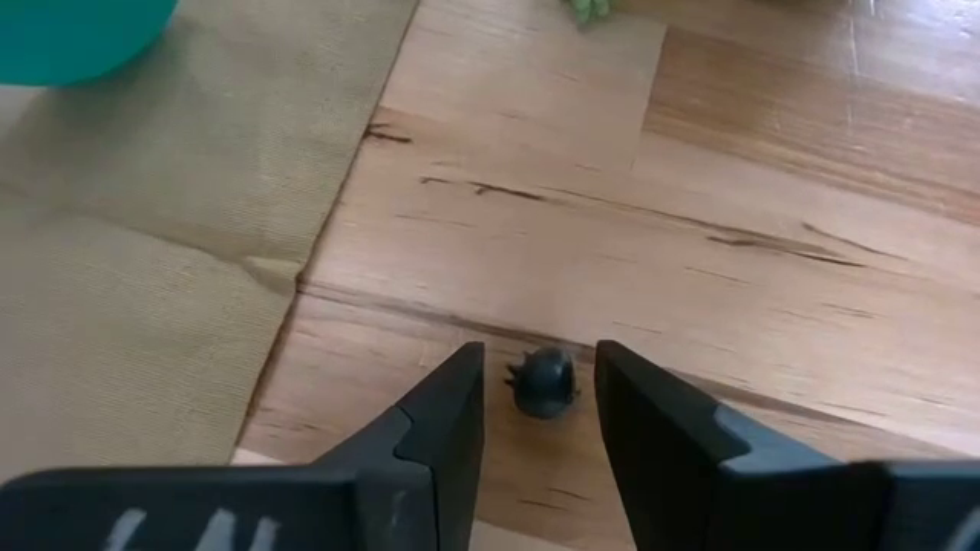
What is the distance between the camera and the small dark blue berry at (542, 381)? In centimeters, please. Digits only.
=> 11.0
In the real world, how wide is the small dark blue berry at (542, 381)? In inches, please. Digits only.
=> 0.6
